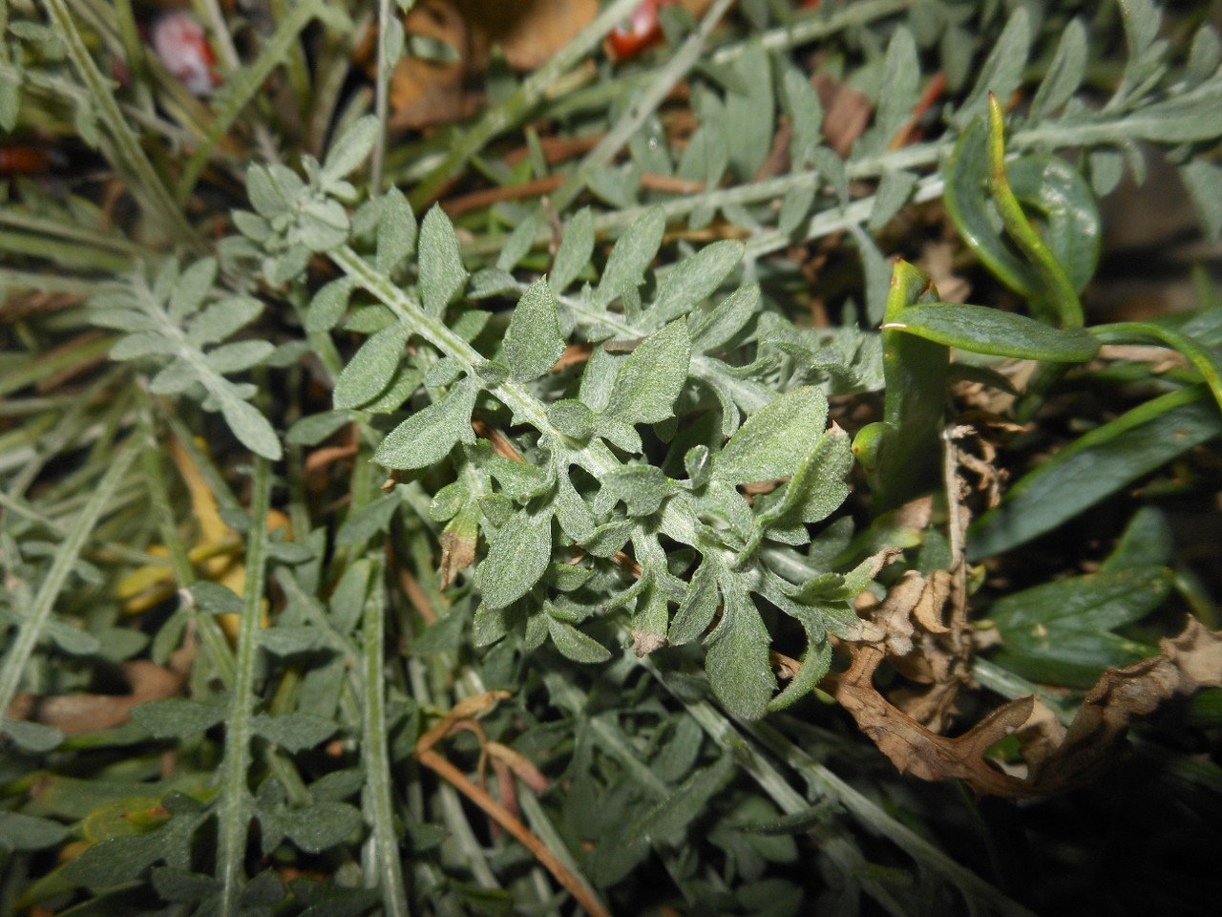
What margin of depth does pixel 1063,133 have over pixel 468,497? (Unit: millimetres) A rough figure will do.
31 millimetres.
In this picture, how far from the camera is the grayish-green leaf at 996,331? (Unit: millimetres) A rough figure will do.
108 millimetres.
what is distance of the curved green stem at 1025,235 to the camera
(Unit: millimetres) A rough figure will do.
119 millimetres.
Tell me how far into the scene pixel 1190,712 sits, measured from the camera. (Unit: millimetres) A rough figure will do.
129 millimetres.
